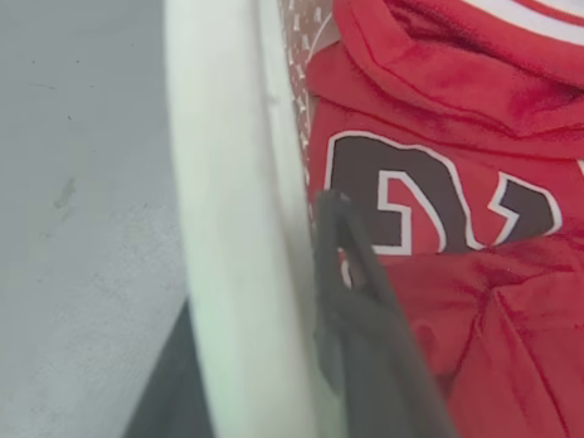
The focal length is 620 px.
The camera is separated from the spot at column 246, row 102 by 66 mm.
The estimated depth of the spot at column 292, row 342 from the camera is 65 mm.
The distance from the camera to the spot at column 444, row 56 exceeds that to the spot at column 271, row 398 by 135 mm.
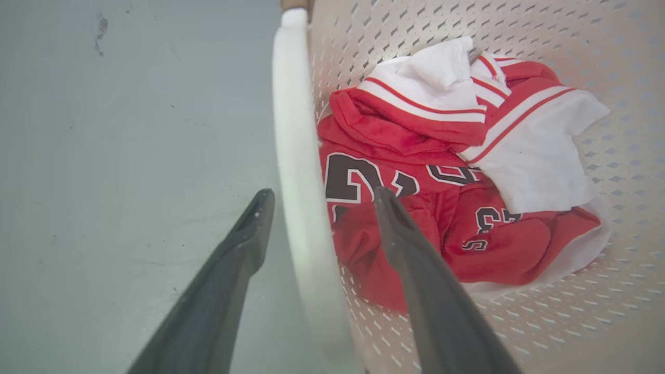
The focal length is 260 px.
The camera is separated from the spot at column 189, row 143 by 237 mm.
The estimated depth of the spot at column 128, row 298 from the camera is 224 mm.
